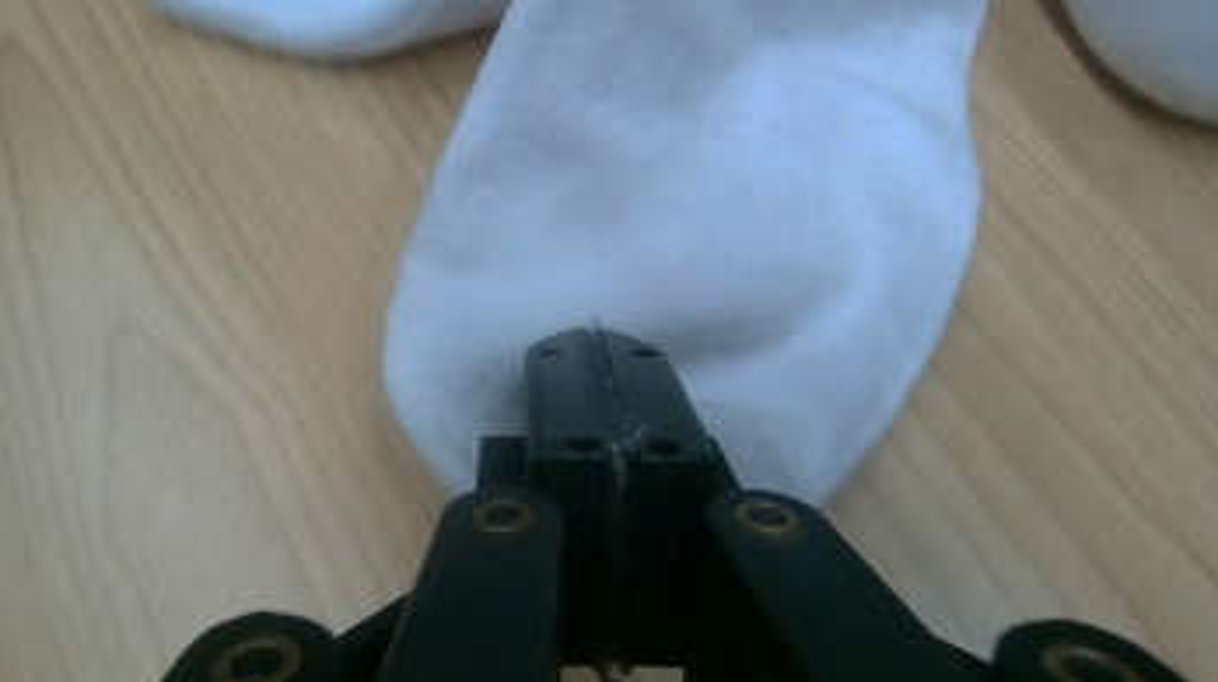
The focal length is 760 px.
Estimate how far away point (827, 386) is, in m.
0.10
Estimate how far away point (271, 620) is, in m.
0.06
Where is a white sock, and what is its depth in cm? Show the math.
Pixel: (708, 183)
Edge pixels: (427, 205), (972, 226)
Apparent span = √((972 - 427)² + (226 - 205)²) = 545 px
Physical span ≈ 8.1 cm
Depth = focal length · physical span / apparent span = 760 · 8.1 / 545 = 11.3 cm
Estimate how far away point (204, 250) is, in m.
0.12
